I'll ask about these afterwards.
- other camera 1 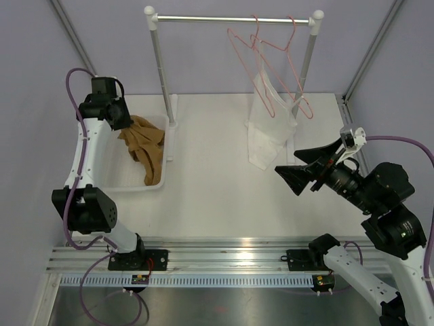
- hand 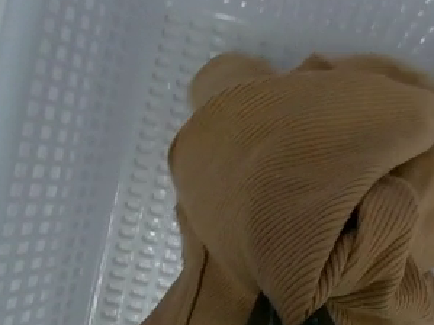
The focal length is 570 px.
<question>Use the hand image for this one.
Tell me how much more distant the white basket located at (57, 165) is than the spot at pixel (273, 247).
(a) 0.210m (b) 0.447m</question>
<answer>a</answer>
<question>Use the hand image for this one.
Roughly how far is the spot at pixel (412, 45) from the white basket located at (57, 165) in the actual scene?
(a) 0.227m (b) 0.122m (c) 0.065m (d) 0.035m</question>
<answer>a</answer>
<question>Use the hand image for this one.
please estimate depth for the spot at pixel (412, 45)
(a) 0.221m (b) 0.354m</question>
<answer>b</answer>
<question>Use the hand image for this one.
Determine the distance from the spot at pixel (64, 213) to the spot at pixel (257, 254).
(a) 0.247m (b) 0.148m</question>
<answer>a</answer>
